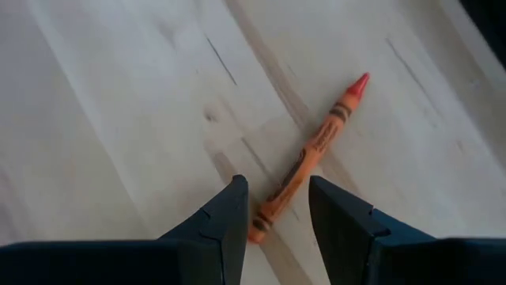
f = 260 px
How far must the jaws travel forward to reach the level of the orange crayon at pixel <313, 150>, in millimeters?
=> 11 mm
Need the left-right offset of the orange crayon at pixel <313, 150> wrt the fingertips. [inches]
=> Right by 0.6 in
